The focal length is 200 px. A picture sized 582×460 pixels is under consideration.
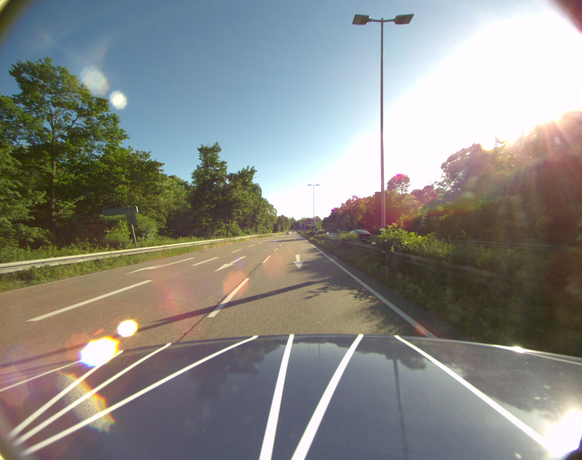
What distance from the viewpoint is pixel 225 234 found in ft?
111

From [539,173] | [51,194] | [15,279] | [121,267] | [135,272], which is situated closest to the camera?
[15,279]

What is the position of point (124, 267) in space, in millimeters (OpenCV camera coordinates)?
(-8359, 1746, 10157)

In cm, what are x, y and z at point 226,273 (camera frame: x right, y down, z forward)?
(-268, 169, 841)

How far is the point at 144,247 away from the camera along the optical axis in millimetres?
12588

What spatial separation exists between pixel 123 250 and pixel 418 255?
14.5 meters

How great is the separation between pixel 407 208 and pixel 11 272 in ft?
145

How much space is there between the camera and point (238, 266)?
9.97m

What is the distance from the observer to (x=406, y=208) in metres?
37.2

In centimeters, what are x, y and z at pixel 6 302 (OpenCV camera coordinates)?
(-777, 190, 556)

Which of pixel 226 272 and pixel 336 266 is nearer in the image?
pixel 226 272

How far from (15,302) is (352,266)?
10522 millimetres

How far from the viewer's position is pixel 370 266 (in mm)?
7926

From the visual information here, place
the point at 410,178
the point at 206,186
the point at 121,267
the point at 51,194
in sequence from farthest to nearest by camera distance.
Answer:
the point at 410,178 → the point at 206,186 → the point at 51,194 → the point at 121,267

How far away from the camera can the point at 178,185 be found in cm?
6462

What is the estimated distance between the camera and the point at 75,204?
21.2 meters

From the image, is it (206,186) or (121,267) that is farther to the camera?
(206,186)

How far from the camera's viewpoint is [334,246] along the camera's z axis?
15910mm

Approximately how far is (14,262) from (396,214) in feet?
145

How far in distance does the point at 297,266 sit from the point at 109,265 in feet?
28.5

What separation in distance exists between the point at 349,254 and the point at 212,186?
22257mm

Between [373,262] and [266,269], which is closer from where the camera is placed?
[373,262]

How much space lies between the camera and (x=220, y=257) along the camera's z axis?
13.9 metres
